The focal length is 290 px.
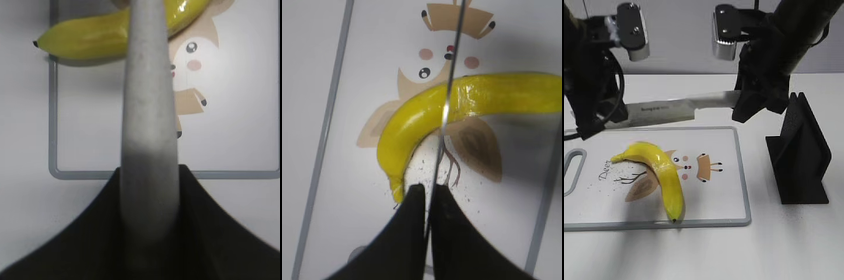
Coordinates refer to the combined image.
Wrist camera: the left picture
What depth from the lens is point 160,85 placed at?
92 mm

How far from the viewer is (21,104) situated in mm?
277

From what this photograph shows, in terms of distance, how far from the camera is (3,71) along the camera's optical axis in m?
0.277

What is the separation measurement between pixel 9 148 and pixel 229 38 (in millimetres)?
232

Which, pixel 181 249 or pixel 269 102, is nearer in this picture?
pixel 181 249

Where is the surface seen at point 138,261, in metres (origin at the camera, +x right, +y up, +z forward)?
(0.000, -0.036, 0.088)

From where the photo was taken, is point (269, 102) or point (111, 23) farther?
point (269, 102)

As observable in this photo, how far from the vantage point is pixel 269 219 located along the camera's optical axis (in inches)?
10.58

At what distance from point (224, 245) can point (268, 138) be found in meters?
0.221

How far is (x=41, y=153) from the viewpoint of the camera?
0.914ft

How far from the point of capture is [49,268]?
0.060 m

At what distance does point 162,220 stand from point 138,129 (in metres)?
0.028

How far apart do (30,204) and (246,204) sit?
0.205 meters

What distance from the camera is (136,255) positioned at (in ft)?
0.288

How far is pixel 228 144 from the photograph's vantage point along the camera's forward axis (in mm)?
265

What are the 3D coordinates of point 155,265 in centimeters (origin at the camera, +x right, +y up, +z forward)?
(0.5, -3.7, 8.7)

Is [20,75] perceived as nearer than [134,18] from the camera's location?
No
